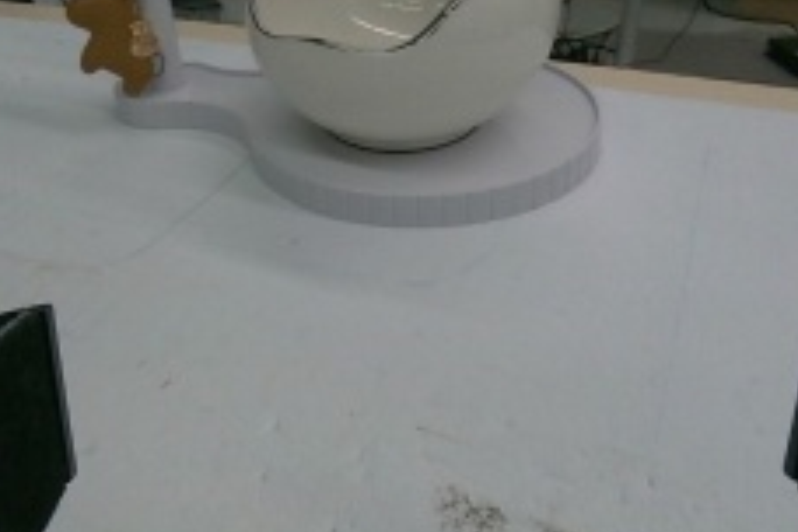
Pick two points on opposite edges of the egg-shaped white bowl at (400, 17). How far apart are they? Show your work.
Actual span ≈ 12.6 cm
Endpoints: (250, 17), (558, 17)
Span in the image = 558 − 250 = 308 px
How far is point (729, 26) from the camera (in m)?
2.215
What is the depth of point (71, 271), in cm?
30.2
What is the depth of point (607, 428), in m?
0.223
